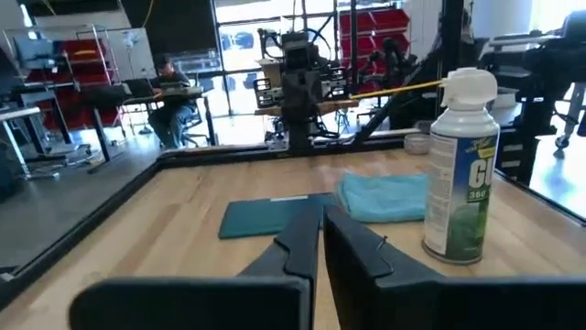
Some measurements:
In order to align with the microfiber cloth seen at (381, 200), should the arm translate left or right?
right
How much more forward travel do the fingers need to be level with the microfiber cloth seen at (381, 200)? Measure in cm. Leave out the unit.
33.9
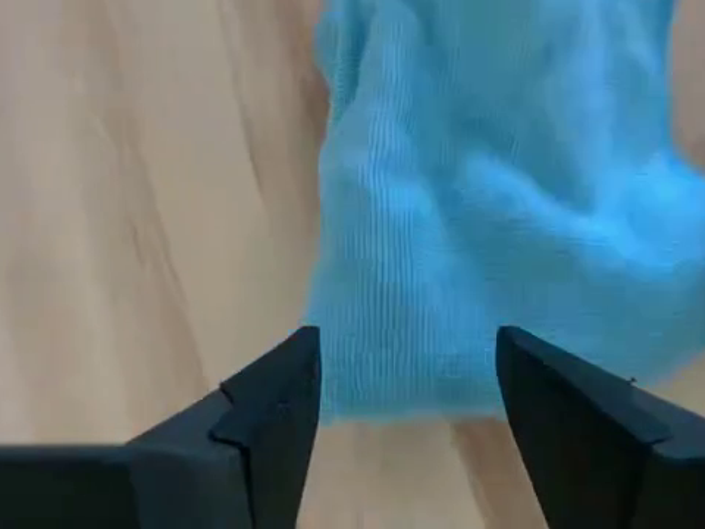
In order to align with the microfiber cloth seen at (522, 213), should the arm translate left or right?
right
How much more forward travel do the fingers need to be level with the microfiber cloth seen at (522, 213)? Measure in cm. Leave out the unit.
3.6
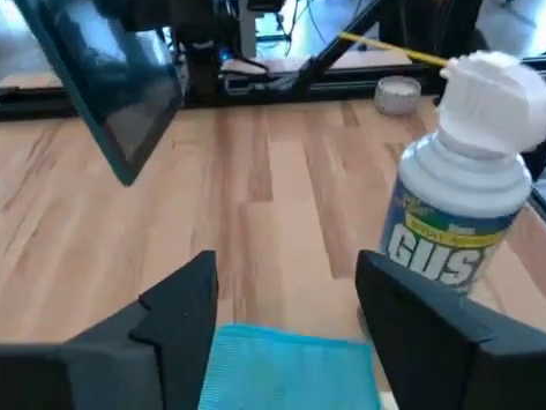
How much more forward travel do the fingers need to be level with the microfiber cloth seen at (276, 370)? Measure in cm. Leave out the unit.
11.7
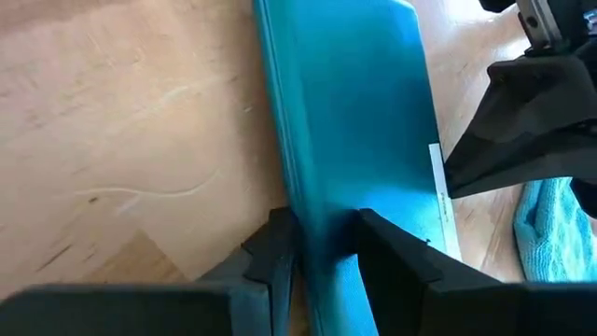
How much more forward travel do the fingers need to be level with the microfiber cloth seen at (562, 230)? Measure in cm. Leave out the unit.
8.1
